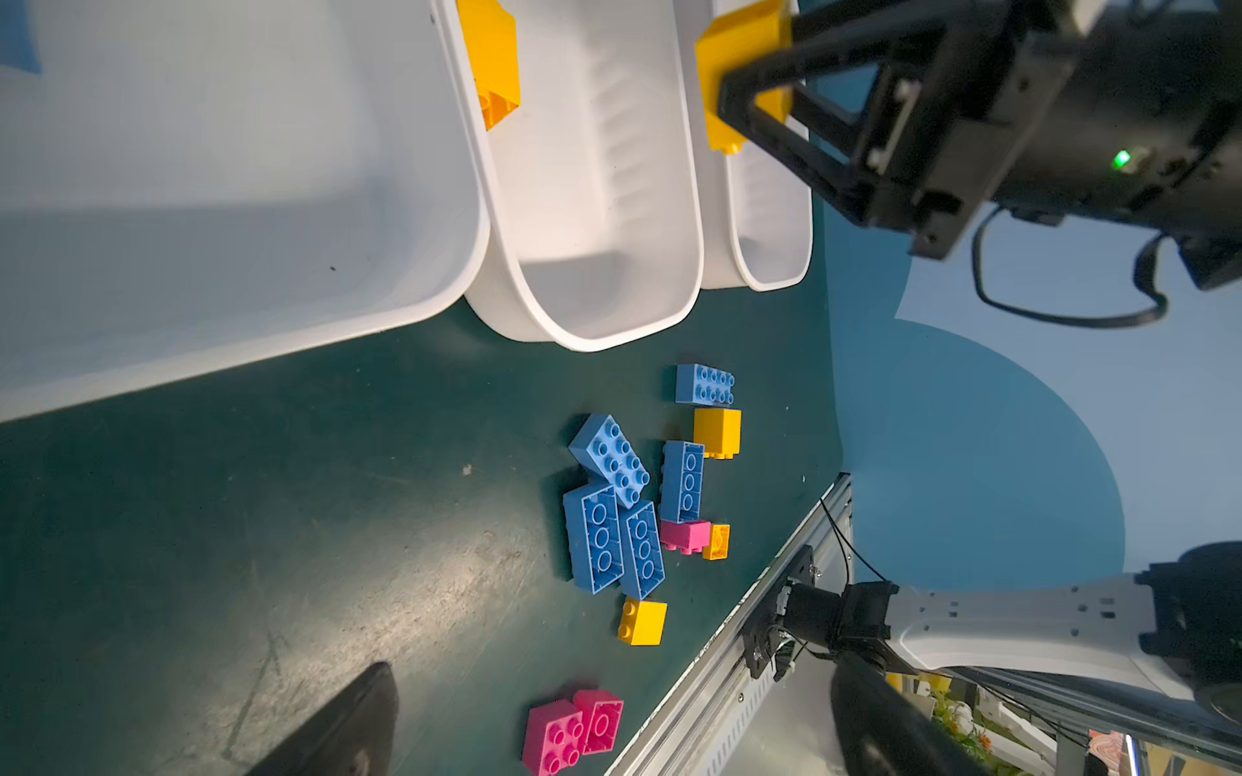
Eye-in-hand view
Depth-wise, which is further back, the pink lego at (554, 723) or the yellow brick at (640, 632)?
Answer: the yellow brick
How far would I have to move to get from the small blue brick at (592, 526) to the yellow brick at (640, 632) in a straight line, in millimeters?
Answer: approximately 107 millimeters
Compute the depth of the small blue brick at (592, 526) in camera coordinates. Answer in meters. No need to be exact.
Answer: approximately 0.29 meters
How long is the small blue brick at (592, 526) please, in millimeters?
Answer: approximately 69 millimeters
